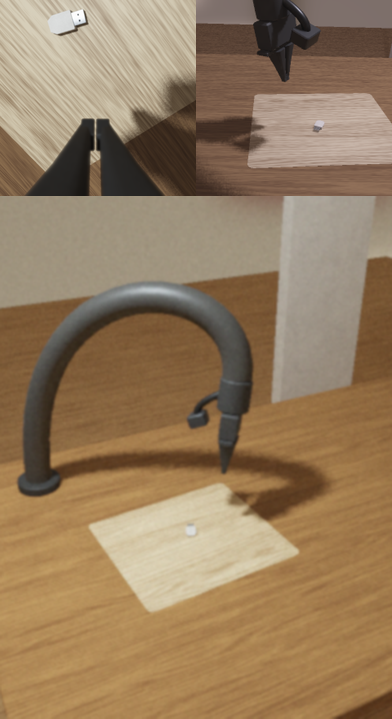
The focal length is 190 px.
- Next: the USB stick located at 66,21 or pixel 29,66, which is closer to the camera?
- The USB stick located at 66,21.
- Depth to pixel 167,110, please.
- 20.3 cm.
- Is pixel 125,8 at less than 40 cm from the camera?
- Yes.
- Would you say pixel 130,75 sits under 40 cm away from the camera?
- Yes.
